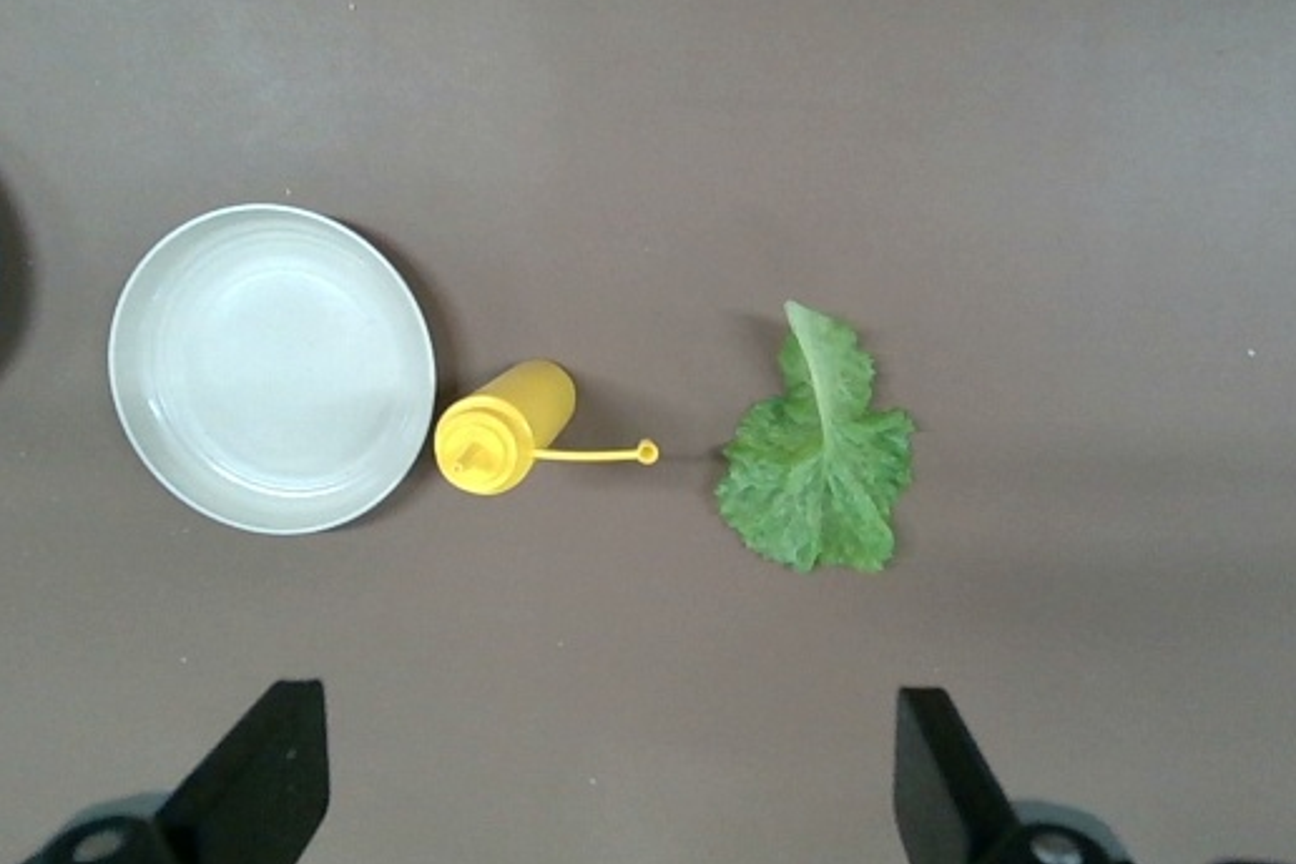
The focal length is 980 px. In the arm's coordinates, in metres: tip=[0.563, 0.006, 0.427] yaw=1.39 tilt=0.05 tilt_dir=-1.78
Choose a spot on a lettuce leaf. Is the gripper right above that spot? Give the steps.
Lettuce leaf: at (820, 463)
Where the gripper would land: (694, 373)
Gap right in the image ~ 0.074 m
Gap up in the image ~ -0.051 m
Image right, in the arm's axes = (cos(yaw), sin(yaw)) = (cos(1.39), sin(1.39)) = (0.180, 0.984)
Image up, in the arm's axes = (-sin(yaw), cos(yaw)) = (-0.984, 0.180)
Move = gap right * image right + gap up * image up = 0.074 * (0.180, 0.984) + (-0.051) * (-0.984, 0.180) = (0.064, 0.064) m
New position = tip + move = (0.563, 0.006) + (0.064, 0.064) = (0.627, 0.070) m
Distance to move = sqrt(0.064**2 + 0.064**2) = 0.091 m
Lined up (within 0.02 m)? 0.091 >= 0.02, so no
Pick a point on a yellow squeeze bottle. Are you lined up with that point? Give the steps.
Yellow squeeze bottle: at (491, 438)
Where the gripper would land: (694, 373)
Gap right in the image ~ -0.089 m
Gap up in the image ~ -0.009 m
Image right, in the arm's axes = (cos(yaw), sin(yaw)) = (cos(1.39), sin(1.39)) = (0.180, 0.984)
Image up, in the arm's axes = (-sin(yaw), cos(yaw)) = (-0.984, 0.180)
Move = gap right * image right + gap up * image up = -0.089 * (0.180, 0.984) + (-0.009) * (-0.984, 0.180) = (-0.007, -0.089) m
New position = tip + move = (0.563, 0.006) + (-0.007, -0.089) = (0.556, -0.083) m
Distance to move = sqrt((-0.007)**2 + (-0.089)**2) = 0.089 m
Lined up (within 0.02 m)? 0.089 >= 0.02, so no
